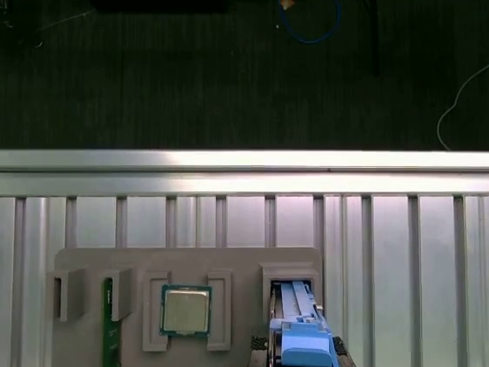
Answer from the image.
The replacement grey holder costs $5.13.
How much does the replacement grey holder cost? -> The replacement grey holder costs $5.13.
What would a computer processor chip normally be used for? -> It carries out the instructions that run a computer's programs.
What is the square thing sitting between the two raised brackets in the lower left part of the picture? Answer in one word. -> CPU
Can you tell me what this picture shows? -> A grey holder with computer parts in it rests on a ridged metal surface, with a blue device at the bottom and a dark area beyond.
